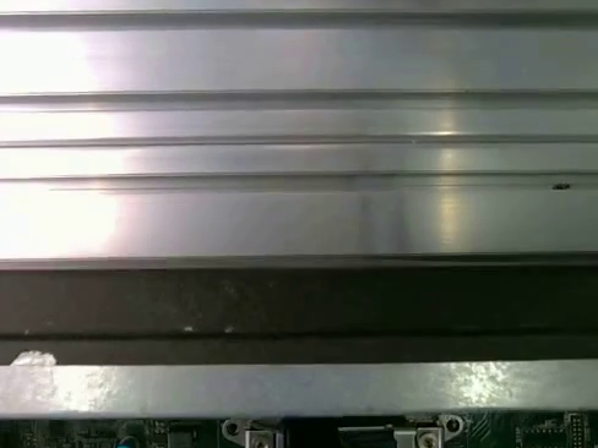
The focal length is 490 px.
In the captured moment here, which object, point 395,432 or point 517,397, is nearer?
point 517,397

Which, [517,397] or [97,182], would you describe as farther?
[97,182]

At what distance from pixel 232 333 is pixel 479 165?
0.701 ft

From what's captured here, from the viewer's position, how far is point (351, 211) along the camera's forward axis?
0.789 ft

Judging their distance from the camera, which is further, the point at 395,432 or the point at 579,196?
the point at 579,196

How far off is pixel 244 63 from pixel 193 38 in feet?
0.091

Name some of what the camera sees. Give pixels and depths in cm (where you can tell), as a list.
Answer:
- case wall (284, 307)
- slatted table (284, 124): 23.9 cm

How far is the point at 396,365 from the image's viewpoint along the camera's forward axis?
0.060 metres

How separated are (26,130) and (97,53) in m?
0.051

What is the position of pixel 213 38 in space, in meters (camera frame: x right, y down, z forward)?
(-0.042, -0.090, 0.237)

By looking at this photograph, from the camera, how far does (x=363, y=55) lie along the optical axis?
24.1cm

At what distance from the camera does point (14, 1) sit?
0.231 m

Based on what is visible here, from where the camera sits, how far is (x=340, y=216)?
0.787 ft

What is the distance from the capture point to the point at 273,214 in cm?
23.9

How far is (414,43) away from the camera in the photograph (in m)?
0.242

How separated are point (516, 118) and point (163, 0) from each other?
18.3 centimetres

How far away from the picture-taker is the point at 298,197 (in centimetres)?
24.0

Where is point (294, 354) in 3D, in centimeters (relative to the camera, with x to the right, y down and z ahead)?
(-0.1, 1.6, 5.9)
